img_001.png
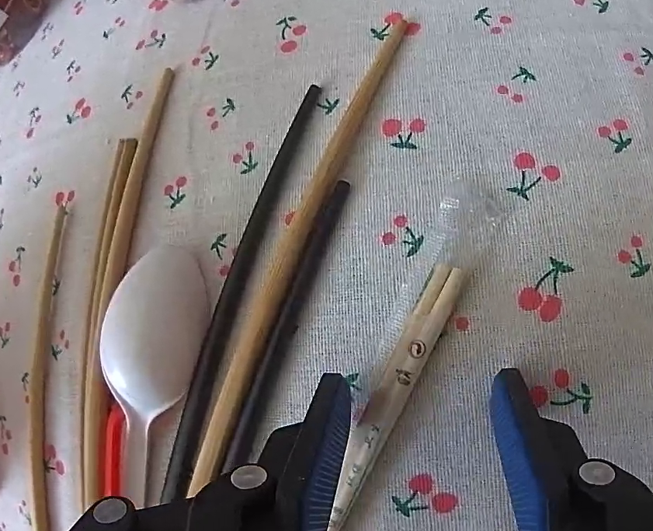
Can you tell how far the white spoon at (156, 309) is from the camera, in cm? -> 14.2
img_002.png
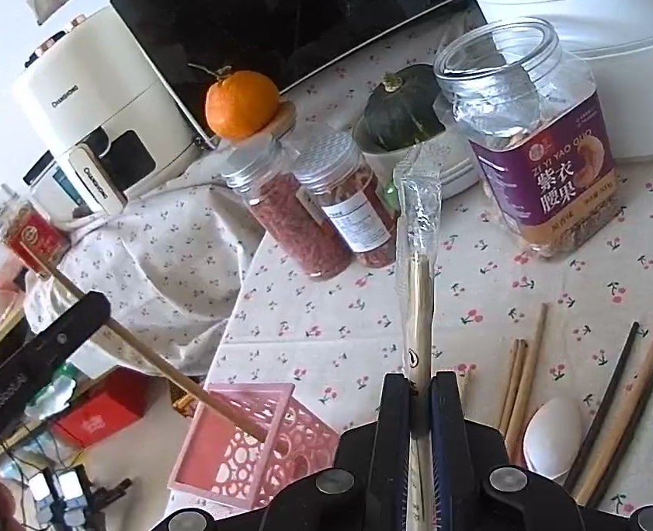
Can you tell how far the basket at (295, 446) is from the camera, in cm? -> 26.2
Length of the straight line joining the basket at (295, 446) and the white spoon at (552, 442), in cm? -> 14.6
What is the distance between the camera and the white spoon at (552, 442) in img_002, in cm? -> 23.2
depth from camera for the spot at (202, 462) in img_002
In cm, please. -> 28.1
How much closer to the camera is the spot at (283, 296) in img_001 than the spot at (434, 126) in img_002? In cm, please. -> 28.1
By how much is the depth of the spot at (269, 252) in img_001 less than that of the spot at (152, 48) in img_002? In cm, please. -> 37.6
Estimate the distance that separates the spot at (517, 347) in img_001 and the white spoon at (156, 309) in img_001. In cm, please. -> 10.7
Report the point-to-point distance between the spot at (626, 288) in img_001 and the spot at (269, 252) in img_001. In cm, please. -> 10.7
